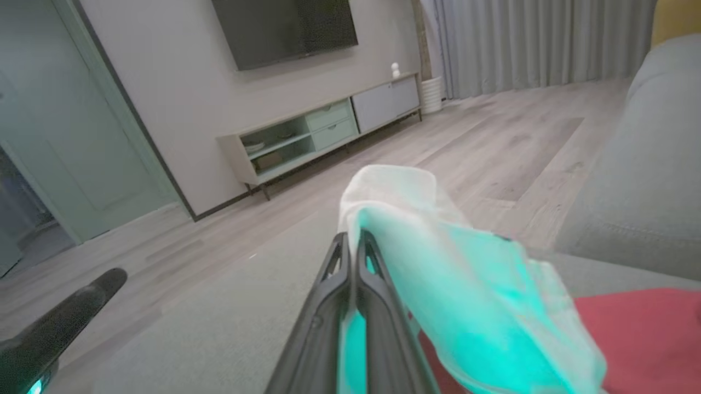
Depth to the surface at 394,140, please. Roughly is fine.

Depth: 252 cm.

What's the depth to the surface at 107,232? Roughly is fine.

240 cm.

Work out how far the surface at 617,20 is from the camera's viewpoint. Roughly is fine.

Maybe 220 cm.

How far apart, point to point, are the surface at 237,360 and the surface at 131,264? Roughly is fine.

My estimate is 187 cm.

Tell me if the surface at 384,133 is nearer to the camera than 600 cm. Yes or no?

Yes

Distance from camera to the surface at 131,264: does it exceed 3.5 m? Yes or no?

No

